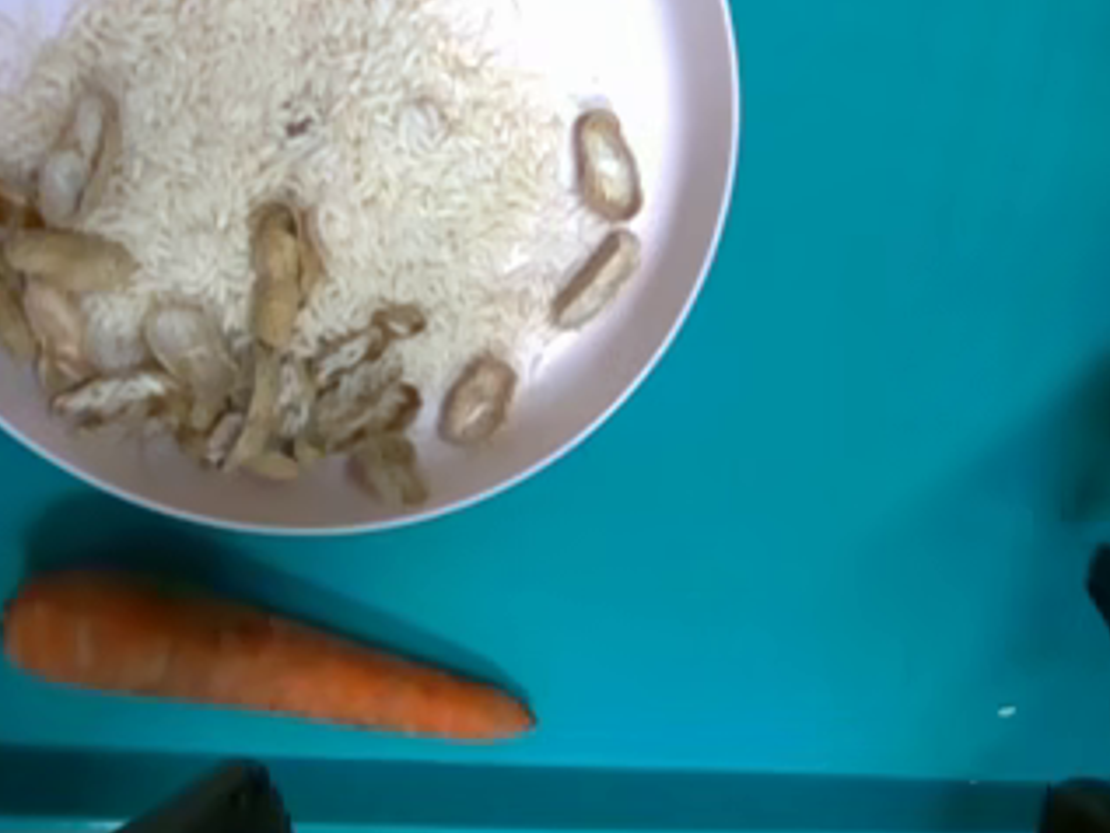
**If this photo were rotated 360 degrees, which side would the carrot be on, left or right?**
left

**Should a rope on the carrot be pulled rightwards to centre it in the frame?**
yes

